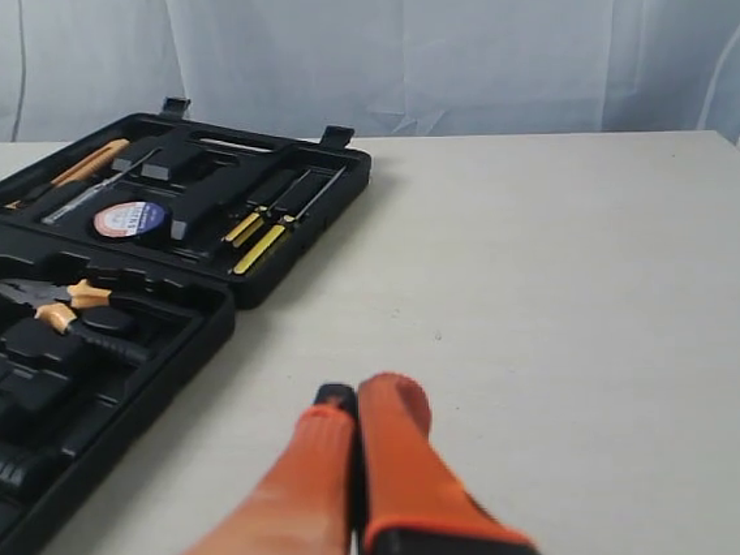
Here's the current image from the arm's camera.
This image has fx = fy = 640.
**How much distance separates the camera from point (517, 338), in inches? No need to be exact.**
Approximately 16 in.

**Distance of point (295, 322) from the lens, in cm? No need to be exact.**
42 cm, roughly.

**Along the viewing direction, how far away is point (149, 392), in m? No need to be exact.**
Estimated at 0.33 m.

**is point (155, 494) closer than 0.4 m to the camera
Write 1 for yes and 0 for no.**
1

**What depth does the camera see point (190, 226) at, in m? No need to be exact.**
0.47 m.

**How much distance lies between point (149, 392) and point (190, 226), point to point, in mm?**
They're about 166 mm apart.

